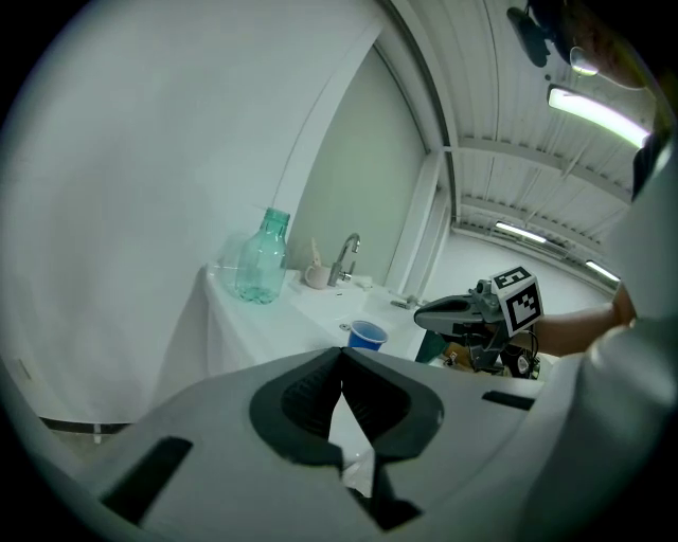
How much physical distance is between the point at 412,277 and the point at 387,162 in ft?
6.684

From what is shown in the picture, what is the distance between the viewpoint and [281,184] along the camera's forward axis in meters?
0.466

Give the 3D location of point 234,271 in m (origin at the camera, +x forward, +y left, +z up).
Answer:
(0.419, 0.303, -0.005)

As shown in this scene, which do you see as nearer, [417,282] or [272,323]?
[272,323]

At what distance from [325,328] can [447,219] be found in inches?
135.71

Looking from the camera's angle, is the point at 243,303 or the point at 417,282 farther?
the point at 417,282

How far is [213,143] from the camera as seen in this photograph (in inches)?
11.09

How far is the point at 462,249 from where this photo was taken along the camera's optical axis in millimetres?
3436

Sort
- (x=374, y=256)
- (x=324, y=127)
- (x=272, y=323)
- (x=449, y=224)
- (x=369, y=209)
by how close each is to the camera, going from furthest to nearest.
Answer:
(x=449, y=224) > (x=374, y=256) > (x=369, y=209) > (x=324, y=127) > (x=272, y=323)

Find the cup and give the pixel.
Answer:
[367,336]

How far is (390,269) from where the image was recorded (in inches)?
73.76

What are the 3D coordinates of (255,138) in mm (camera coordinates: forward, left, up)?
(351, 238, 379)

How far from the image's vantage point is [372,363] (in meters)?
0.083

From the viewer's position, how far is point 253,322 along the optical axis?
0.297m

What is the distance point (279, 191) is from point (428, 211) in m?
1.867

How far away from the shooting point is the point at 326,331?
0.370m

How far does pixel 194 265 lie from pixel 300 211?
478mm

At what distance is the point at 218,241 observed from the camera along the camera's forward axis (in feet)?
1.275
